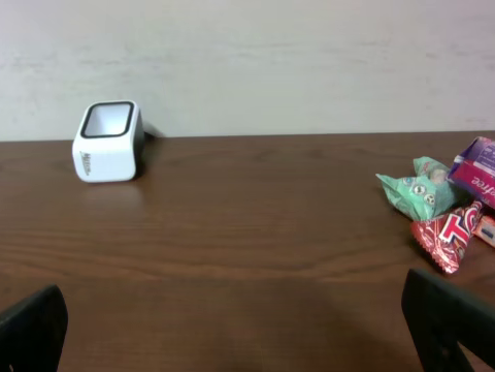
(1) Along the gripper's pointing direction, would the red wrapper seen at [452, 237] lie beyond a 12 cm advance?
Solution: yes
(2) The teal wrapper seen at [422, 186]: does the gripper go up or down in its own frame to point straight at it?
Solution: down
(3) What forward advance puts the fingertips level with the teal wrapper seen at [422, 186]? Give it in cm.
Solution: 26.8 cm
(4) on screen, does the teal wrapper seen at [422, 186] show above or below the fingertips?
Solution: above
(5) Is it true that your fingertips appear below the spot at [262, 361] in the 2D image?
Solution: no
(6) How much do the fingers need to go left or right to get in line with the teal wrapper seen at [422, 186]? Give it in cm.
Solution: right: 21.9 cm
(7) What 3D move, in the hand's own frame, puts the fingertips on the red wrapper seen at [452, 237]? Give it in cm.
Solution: right: 20.9 cm, down: 10.0 cm and forward: 18.9 cm
